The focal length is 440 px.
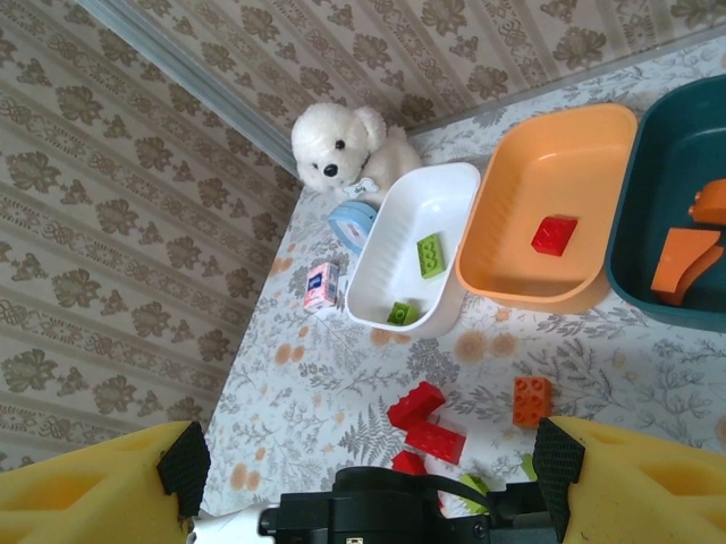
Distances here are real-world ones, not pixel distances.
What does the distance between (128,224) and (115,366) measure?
251mm

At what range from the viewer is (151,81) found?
0.829 m

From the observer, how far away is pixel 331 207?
34.60 inches

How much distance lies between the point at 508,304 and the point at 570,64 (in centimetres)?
39.2

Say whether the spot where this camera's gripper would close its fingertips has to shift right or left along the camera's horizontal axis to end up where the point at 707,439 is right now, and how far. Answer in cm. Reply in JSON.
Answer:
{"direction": "right", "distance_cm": 27.2}

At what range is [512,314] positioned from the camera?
1.684 feet

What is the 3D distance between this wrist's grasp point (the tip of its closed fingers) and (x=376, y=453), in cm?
49.2

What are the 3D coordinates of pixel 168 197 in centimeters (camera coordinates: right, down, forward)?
(-37.9, -14.2, 84.4)

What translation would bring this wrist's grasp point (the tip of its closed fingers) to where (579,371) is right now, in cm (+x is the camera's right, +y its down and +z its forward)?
(21.0, 6.3, 34.4)

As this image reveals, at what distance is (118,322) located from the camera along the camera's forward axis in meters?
0.772

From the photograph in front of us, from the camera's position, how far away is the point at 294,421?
0.668m

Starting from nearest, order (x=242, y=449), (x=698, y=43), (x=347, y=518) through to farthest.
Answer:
1. (x=347, y=518)
2. (x=698, y=43)
3. (x=242, y=449)

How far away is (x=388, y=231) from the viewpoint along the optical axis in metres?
0.663

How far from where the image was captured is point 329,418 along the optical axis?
62.3 cm

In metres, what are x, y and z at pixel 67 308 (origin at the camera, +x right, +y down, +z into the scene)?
(-0.489, 0.061, 0.717)

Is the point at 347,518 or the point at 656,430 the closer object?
the point at 347,518

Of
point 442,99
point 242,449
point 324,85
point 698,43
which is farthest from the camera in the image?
point 324,85

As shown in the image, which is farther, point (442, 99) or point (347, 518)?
point (442, 99)

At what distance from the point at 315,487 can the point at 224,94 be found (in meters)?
0.761

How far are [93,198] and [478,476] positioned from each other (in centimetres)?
73.5

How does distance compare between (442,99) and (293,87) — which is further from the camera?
(293,87)

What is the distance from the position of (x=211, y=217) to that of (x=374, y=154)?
42.8 centimetres

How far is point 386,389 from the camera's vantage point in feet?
1.912

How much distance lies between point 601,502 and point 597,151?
549mm

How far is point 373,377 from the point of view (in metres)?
0.606

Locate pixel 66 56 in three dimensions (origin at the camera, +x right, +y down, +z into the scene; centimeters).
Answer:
(-50.1, -36.0, 73.1)

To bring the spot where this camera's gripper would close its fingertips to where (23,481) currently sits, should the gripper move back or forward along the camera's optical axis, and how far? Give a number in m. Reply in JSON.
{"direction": "back", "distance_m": 0.027}
